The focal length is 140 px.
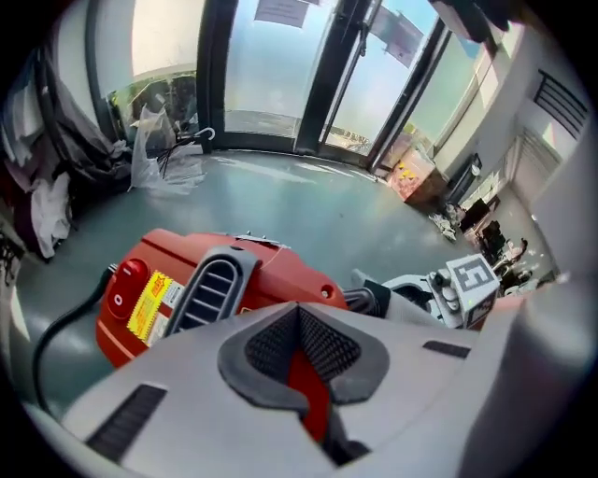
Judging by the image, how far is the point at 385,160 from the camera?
1204 millimetres

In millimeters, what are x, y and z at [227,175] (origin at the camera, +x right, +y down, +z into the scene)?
(-417, -363, 745)

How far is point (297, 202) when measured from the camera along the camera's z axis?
727 mm

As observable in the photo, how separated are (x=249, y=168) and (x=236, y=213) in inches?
15.62

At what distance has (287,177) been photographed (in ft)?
2.775

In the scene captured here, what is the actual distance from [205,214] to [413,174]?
1698 mm

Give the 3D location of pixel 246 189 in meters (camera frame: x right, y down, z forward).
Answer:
(-0.277, -0.253, 0.707)

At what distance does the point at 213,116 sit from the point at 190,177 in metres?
0.482

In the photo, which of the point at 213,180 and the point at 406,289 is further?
the point at 213,180

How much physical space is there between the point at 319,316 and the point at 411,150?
68.90 inches

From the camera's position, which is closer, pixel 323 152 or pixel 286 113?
pixel 286 113

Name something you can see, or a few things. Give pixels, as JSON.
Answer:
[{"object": "vacuum cleaner", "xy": [272, 280]}]

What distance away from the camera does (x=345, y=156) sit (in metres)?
1.175

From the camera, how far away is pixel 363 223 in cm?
76.5

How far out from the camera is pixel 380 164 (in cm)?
124.3

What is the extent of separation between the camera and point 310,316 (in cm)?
8.9

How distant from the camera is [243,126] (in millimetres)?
835

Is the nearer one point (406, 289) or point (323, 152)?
point (406, 289)
